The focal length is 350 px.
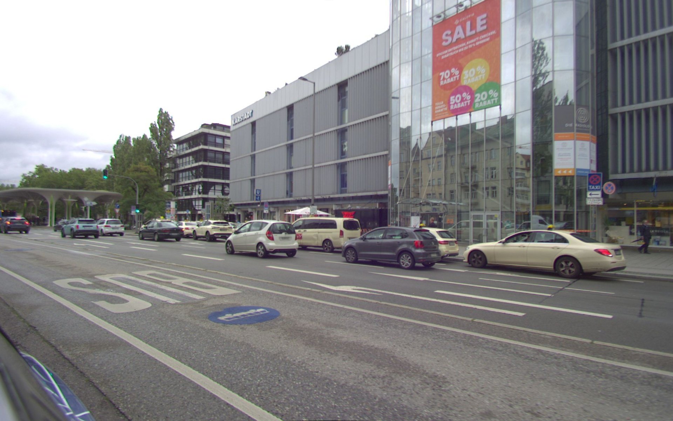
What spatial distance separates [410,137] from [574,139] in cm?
1055

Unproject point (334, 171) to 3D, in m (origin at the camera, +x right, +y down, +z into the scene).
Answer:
(0.45, -4.44, 41.71)

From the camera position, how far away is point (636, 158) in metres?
20.5

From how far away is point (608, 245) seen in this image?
33.6ft

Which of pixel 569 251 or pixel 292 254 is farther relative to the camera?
pixel 292 254

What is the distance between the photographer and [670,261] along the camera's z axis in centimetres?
1615

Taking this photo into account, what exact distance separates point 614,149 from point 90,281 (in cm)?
2731

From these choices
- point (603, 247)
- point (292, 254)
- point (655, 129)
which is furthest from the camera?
point (655, 129)

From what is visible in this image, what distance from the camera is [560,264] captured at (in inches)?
423

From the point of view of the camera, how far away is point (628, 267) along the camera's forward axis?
10214mm

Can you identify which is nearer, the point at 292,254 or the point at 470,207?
the point at 292,254

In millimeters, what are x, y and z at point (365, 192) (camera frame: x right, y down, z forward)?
(3722, -1798, 37571)

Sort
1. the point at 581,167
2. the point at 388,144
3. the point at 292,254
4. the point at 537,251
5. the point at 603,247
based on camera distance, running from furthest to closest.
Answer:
the point at 388,144 > the point at 581,167 > the point at 292,254 > the point at 537,251 > the point at 603,247

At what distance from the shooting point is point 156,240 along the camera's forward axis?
2514 cm

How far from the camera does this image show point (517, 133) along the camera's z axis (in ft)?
67.8

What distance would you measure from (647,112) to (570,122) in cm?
619

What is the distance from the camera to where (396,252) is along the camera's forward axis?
39.2ft

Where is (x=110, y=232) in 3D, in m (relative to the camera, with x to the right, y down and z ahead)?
(-19.38, 2.00, 30.72)

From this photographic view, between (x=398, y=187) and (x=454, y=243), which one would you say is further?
(x=398, y=187)

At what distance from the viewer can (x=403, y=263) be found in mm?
11773

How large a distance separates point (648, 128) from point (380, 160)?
67.9 ft

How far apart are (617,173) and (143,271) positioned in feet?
86.3

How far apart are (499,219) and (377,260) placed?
1207cm
